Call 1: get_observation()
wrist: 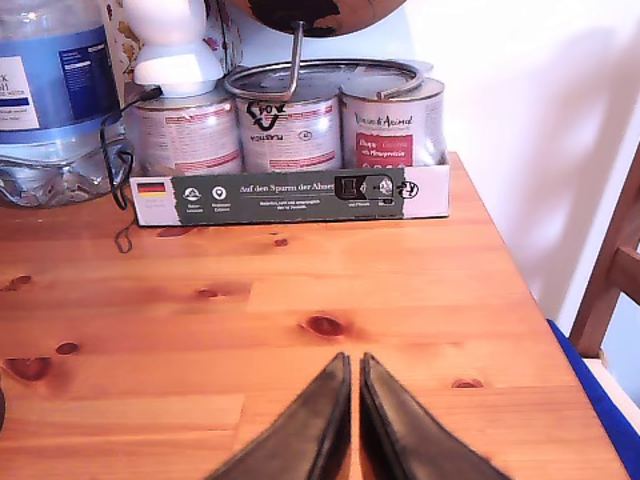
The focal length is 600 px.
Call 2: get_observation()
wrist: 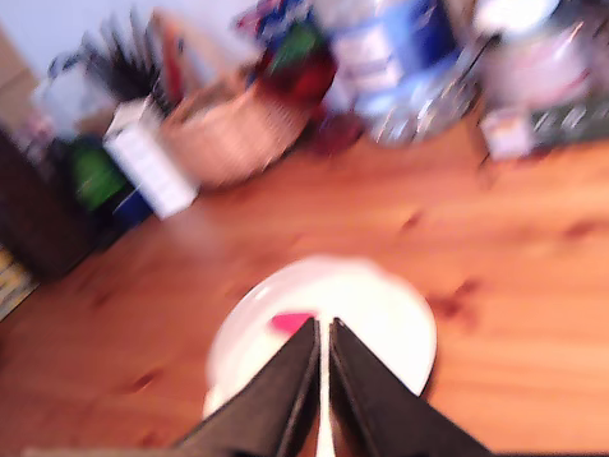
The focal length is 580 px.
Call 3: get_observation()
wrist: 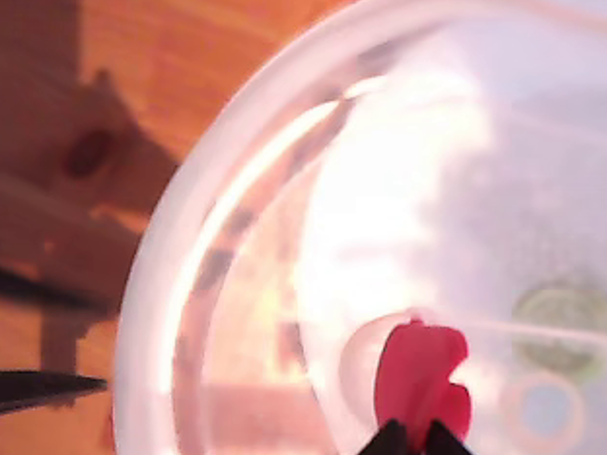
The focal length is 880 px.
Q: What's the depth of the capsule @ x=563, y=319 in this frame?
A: The depth of the capsule @ x=563, y=319 is 26.3 cm.
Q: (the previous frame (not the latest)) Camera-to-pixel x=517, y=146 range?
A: The estimated depth of pixel x=517, y=146 from the camera is 61.1 cm.
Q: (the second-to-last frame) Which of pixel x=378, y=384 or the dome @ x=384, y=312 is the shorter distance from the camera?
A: Of pixel x=378, y=384 and the dome @ x=384, y=312, the shallower in depth is pixel x=378, y=384.
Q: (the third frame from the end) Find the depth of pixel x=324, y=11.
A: From the lens, pixel x=324, y=11 is about 51.0 cm away.
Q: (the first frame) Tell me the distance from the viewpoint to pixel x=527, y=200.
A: The distance from the camera to pixel x=527, y=200 is 75.4 cm.
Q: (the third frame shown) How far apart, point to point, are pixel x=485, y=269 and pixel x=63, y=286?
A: The vector from pixel x=485, y=269 to pixel x=63, y=286 has a length of 19.4 cm.
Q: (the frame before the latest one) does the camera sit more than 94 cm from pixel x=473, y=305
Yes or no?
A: no
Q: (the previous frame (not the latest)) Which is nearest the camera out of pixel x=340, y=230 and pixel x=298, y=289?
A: Of pixel x=340, y=230 and pixel x=298, y=289, the shallower in depth is pixel x=298, y=289.
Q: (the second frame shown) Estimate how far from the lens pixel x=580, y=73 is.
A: From where the picture was taken, pixel x=580, y=73 is about 53.5 cm away.
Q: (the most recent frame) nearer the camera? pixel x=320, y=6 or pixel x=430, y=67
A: Between pixel x=320, y=6 and pixel x=430, y=67, the one closer to the camera is pixel x=430, y=67.
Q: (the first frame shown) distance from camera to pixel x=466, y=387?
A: The range from the camera to pixel x=466, y=387 is 38.4 cm.
